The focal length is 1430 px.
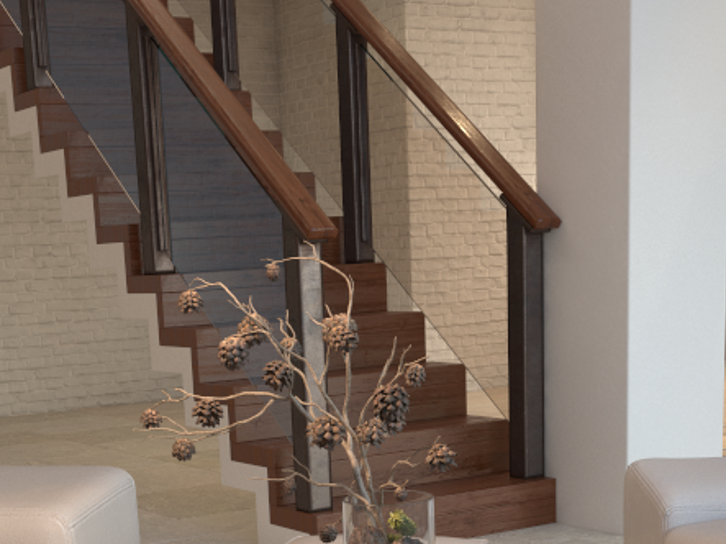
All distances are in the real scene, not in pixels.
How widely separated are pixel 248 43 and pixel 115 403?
4.13m

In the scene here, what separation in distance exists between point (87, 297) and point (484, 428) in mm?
5323

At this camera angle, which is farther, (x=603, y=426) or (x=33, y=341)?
(x=33, y=341)

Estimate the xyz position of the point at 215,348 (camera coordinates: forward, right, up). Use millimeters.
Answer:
(5139, -523, -266)

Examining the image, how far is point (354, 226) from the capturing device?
231 inches

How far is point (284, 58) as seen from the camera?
6324 mm

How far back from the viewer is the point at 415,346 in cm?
563

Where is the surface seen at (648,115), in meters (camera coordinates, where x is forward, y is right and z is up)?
(4.78, 0.89, 0.47)

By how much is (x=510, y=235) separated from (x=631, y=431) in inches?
31.8

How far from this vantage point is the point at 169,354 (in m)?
5.28

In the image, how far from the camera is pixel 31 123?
20.4 feet

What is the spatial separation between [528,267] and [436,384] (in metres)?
0.61

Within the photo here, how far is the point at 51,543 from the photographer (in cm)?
288

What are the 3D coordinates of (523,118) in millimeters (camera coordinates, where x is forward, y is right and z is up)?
(10086, 1061, 976)

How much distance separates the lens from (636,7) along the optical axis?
4.75 metres

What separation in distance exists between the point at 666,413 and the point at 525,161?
538 cm

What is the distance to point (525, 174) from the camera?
33.1 ft

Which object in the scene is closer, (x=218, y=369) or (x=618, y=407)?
(x=618, y=407)

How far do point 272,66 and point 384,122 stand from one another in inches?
33.9

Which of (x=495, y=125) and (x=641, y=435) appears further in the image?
(x=495, y=125)

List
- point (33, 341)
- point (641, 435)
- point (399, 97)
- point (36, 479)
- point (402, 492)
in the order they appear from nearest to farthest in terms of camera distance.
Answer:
point (402, 492) < point (36, 479) < point (641, 435) < point (399, 97) < point (33, 341)

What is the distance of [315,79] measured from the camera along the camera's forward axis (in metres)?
6.13

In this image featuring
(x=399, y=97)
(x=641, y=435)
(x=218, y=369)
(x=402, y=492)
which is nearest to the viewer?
(x=402, y=492)
